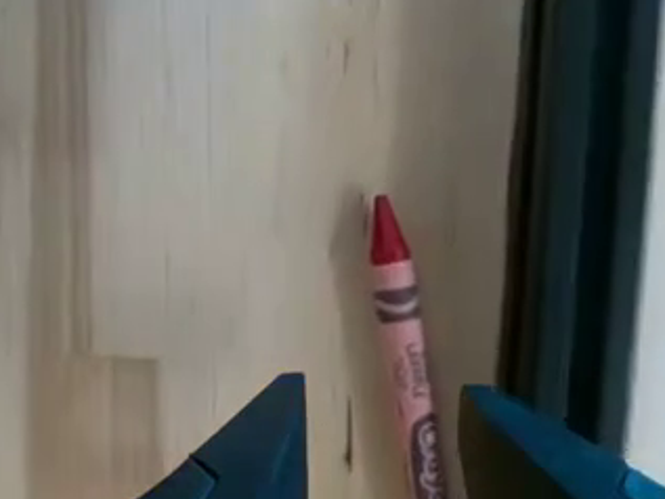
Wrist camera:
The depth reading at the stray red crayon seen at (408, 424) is 13.9 cm.
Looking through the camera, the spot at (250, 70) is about 13.8 cm away.
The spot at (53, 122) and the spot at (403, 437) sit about 9.5 cm from each other.
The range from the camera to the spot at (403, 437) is 14.0 cm.
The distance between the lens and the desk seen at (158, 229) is 13.7 cm.
